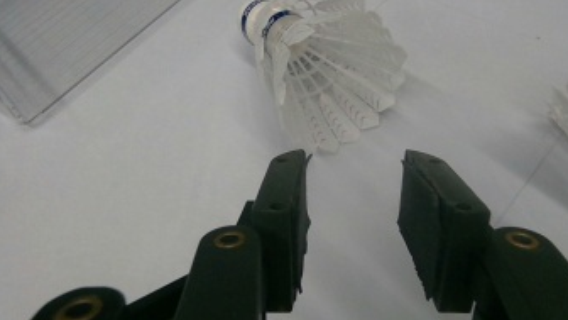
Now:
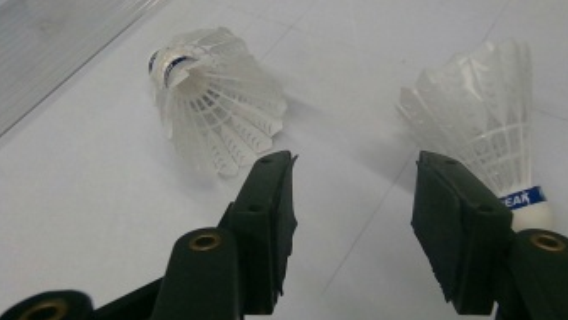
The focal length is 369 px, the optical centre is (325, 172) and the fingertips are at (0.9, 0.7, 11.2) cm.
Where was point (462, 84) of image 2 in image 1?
out of view
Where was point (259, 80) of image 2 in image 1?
[374, 45]
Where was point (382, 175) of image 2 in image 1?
[513, 170]
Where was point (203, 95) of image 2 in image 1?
[301, 57]
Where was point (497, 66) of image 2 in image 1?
out of view
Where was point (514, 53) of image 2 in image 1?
out of view
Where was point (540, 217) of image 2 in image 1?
out of view
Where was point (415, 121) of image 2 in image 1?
out of view
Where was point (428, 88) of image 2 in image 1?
out of view
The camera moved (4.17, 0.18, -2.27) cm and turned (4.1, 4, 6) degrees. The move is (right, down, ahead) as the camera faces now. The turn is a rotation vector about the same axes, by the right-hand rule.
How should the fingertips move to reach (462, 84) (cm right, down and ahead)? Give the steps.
Same point in image 1: out of view, so can't triangulate
Depth: about 14.3 cm
Right of the camera = (x - centre x) * depth / focal length = (462 - 325) * 14.3 / 369 = 5.3 cm
Down from the camera = (y - centre y) * depth / focal length = (84 - 172) * 14.3 / 369 = -3.4 cm
From the fingertips = (right, down, depth) - fingertips = (5.3, -3.4, 14.3) - (0.9, 0.7, 11.2) = (4.4, -4.1, 3.1) cm
Between the fingers? no
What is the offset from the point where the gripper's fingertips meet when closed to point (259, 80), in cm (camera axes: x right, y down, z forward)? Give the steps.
Same point in image 1: (374, 45)
Lens distortion: small
Corrected for the turn = (374, 45) rotated by (-4.1, -4, -6) degrees = (335, 72)
Parallax in x = 335 - 259 = 76 px
Pixels from centre = 335 - 325 = 10 px
Depth = (focal length * move right - pixels from centre * move ahead) / parallax = (369 * 4.17 - 10 * (-2.27)) / 76 = (1538.73 - (-22.7)) / 76 = 1561.43 / 76 = 20.5 cm
Right of the camera = (x - centre x) * depth / focal length = (259 - 325) * 20.5 / 369 = -3.7 cm
Down from the camera = (y - centre y) * depth / focal length = (80 - 172) * 20.5 / 369 = -5.1 cm
From the fingertips = (right, down, depth) - fingertips = (-3.7, -5.1, 20.5) - (0.9, 0.7, 11.2) = (-4.6, -5.8, 9.3) cm
Between the fingers? no
